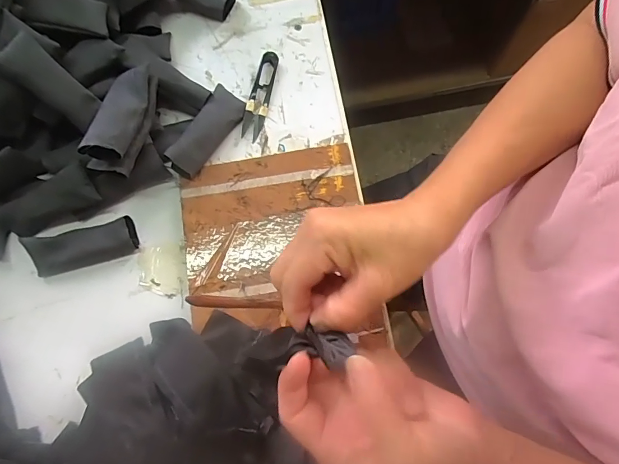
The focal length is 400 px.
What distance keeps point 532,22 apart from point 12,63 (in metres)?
0.94

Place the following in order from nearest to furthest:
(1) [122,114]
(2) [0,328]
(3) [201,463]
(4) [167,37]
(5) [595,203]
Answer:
(5) [595,203]
(3) [201,463]
(1) [122,114]
(2) [0,328]
(4) [167,37]

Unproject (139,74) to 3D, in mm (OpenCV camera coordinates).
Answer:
(-162, -150, 384)

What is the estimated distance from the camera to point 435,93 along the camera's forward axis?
3.549 ft

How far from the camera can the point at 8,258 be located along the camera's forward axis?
1.382 feet

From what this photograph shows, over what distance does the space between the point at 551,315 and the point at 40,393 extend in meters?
0.45

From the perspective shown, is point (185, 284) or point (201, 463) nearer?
point (201, 463)

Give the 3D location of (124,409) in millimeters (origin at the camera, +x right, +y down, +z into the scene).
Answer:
(-162, 155, 352)

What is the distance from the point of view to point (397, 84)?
3.429 feet

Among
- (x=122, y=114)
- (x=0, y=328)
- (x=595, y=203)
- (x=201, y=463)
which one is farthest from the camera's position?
(x=0, y=328)

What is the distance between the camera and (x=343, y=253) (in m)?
0.22

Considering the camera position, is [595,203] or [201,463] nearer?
[595,203]

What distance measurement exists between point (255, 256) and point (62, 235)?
0.20m

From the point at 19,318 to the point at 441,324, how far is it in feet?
1.39

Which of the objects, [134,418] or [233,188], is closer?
[134,418]

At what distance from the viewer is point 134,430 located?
344 mm

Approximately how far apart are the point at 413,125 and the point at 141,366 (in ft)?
3.49

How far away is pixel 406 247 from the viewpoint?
0.740 ft

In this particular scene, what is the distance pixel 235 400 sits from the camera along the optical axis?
33.5 cm

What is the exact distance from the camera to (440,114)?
3.940 feet

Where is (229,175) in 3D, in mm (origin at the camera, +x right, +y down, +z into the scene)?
(-82, -58, 411)

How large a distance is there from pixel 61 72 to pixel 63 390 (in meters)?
0.30

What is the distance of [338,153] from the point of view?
410 millimetres
